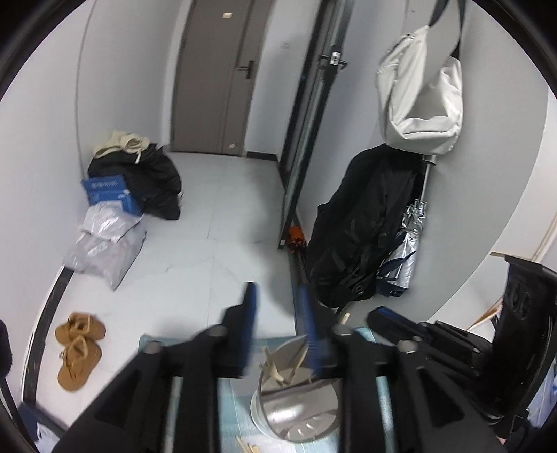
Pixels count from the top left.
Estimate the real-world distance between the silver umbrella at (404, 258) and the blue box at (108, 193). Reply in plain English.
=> The estimated distance from the blue box at (108, 193) to the silver umbrella at (404, 258) is 1.273 meters.
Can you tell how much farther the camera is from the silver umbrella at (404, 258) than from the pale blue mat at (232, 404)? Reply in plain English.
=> The difference in camera distance, the silver umbrella at (404, 258) minus the pale blue mat at (232, 404), is 0.146 meters.
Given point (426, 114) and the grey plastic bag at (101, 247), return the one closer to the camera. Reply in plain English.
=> Between point (426, 114) and the grey plastic bag at (101, 247), the lens is nearest to point (426, 114).
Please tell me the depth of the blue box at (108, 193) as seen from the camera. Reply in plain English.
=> From the viewpoint of this photo, the blue box at (108, 193) is 0.850 meters away.
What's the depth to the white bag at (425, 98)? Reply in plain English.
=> Relative to the camera, the white bag at (425, 98) sits at a depth of 0.300 meters.
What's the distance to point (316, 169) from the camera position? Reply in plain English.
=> The depth of point (316, 169) is 1.084 meters.
